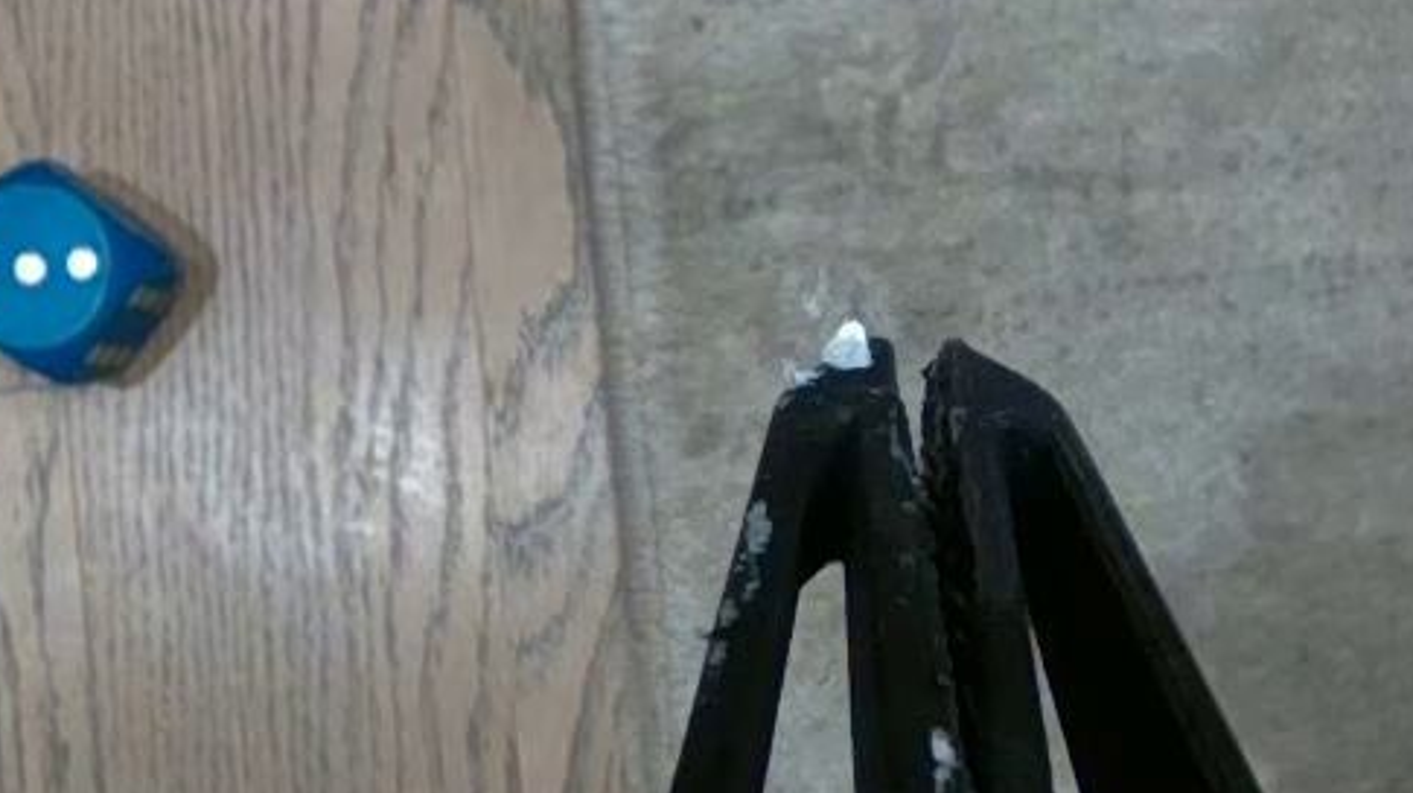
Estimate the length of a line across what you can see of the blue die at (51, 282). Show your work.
Real size ~ 5.1 cm
Endpoints: (0, 349), (111, 204)
Size in the image = sqrt((111 - 0)**2 + (349 - 204)**2) = 183 px
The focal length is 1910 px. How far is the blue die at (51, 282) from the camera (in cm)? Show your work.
Depth = focal length * real size / size in the image = 1910 * 5.1 / 183 = 53.2 cm
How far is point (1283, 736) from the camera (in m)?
0.56
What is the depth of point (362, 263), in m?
0.57
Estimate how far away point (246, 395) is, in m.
0.57
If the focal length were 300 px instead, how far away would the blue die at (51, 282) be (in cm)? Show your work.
Depth = focal length * real size / size in the image = 300 * 5.1 / 183 = 8.4 cm
